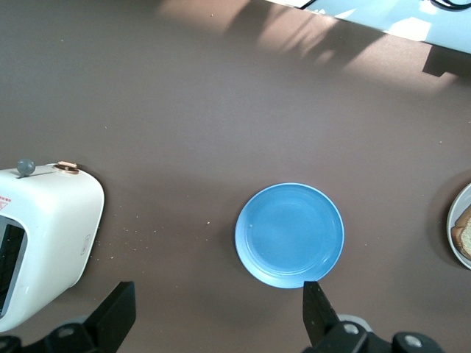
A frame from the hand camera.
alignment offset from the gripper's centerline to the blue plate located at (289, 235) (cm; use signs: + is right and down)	+10.7, +7.7
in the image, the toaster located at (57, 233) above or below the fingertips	above
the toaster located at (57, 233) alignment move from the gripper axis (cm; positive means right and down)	-24.4, +3.5
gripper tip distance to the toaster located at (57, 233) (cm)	33.9
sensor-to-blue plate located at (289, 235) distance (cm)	54.0
